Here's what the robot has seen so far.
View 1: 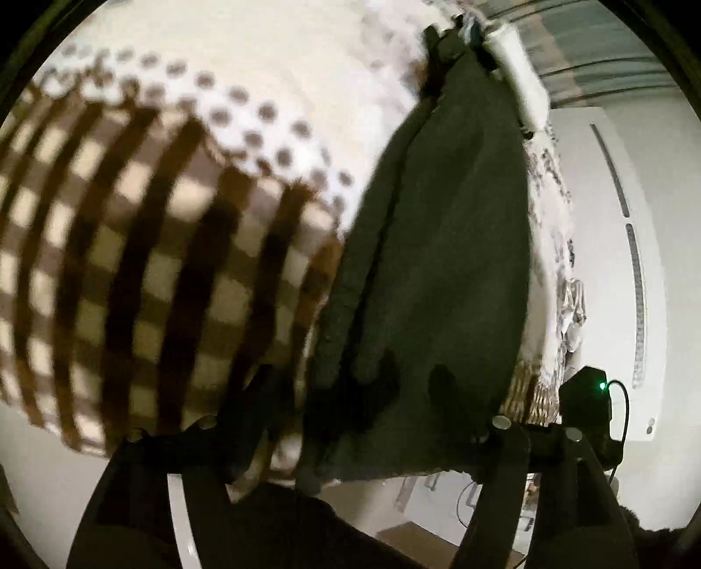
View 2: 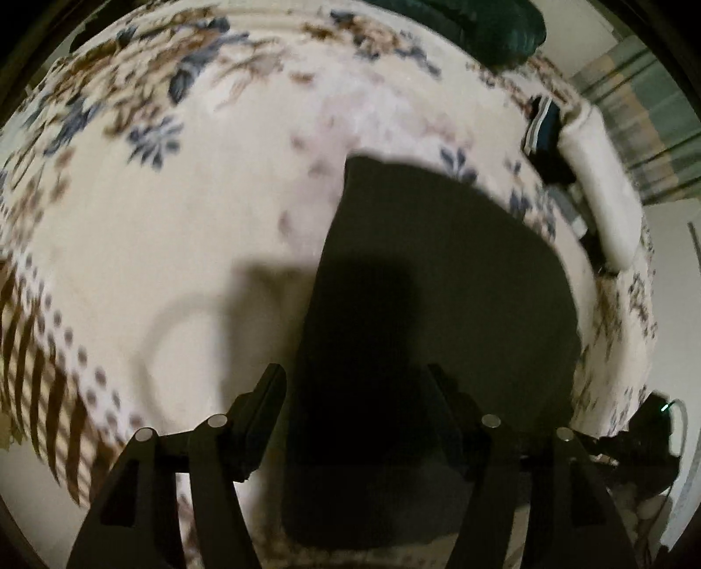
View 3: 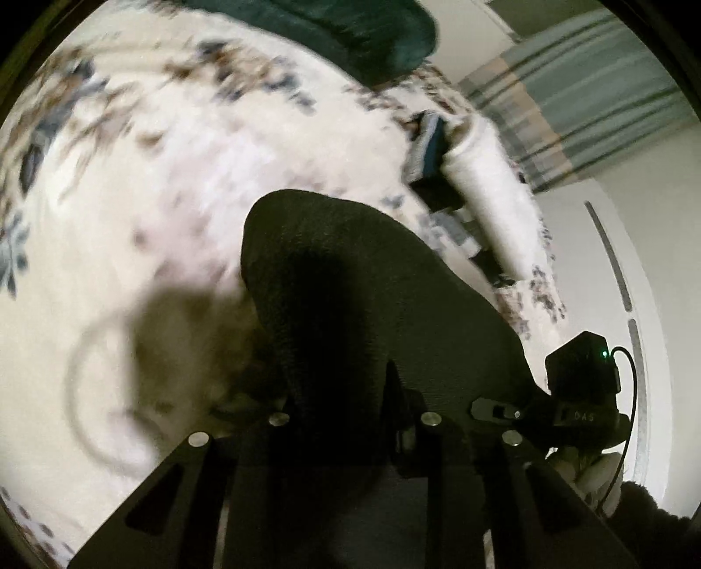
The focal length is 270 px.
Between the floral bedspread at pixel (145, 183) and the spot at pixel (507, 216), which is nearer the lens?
floral bedspread at pixel (145, 183)
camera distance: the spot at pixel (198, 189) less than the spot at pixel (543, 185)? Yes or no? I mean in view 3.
Yes.
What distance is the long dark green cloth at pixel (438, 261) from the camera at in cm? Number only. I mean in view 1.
17.3
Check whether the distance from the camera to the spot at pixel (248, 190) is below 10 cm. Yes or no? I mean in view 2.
No.
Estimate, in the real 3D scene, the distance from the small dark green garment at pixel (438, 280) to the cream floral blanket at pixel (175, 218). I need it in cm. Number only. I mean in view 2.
18.3
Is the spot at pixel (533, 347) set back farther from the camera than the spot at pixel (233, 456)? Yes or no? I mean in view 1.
Yes.
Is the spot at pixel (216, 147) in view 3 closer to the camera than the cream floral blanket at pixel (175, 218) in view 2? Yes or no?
No.
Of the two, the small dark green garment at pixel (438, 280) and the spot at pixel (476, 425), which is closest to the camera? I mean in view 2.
spot at pixel (476, 425)
